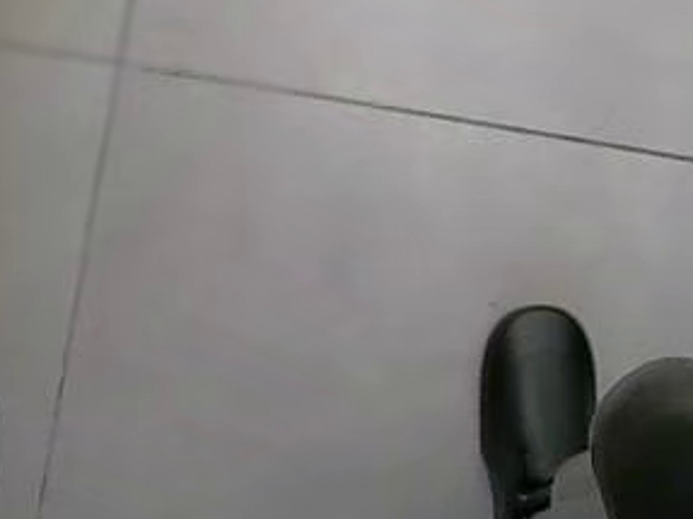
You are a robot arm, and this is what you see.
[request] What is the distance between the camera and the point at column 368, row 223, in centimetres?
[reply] approximately 65.4 centimetres
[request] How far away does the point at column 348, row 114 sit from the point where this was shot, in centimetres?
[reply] approximately 65.6 centimetres
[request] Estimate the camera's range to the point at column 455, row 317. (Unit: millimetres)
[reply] approximately 651 millimetres
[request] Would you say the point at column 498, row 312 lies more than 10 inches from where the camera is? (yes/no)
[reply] yes
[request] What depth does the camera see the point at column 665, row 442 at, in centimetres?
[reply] approximately 9.4 centimetres
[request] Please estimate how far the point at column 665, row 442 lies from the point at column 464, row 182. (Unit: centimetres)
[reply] approximately 56.6 centimetres
